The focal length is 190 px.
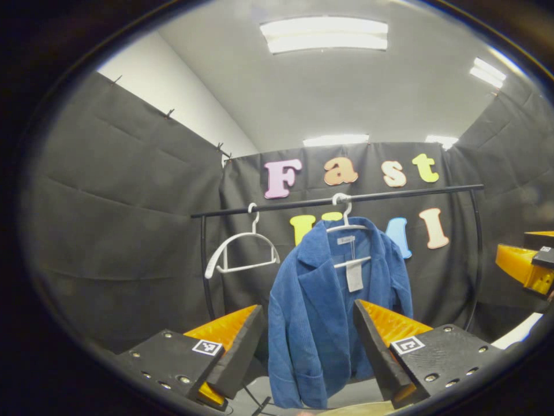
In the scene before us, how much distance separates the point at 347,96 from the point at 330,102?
0.833 feet

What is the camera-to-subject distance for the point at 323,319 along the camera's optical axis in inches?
12.28

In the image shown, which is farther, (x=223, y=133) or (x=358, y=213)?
(x=223, y=133)

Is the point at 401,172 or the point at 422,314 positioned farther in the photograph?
the point at 401,172

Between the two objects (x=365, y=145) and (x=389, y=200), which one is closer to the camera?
(x=389, y=200)

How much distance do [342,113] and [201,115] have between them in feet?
6.225

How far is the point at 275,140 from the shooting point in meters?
3.024

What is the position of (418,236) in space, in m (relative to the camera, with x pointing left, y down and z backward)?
(-0.812, 0.187, -0.832)

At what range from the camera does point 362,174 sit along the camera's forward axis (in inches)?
44.72

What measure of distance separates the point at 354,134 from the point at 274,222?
7.914 ft

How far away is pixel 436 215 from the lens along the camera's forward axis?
0.814 metres

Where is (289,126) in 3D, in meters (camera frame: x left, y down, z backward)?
(-0.153, -1.458, -2.666)

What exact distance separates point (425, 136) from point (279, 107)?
7.810 ft

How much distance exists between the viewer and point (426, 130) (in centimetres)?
192.2

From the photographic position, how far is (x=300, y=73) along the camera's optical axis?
5.463 feet

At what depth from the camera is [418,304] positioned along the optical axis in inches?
26.73

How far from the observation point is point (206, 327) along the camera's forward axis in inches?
3.98

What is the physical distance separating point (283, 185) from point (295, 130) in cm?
198.1

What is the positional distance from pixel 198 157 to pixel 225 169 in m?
0.262

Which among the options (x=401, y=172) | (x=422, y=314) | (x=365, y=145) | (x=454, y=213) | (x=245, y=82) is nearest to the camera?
(x=422, y=314)

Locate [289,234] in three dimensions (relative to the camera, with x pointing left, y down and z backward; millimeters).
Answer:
(-69, 175, -1047)

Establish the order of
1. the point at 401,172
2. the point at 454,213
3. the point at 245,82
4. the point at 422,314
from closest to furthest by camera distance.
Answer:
the point at 422,314, the point at 454,213, the point at 401,172, the point at 245,82

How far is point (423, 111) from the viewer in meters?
1.621
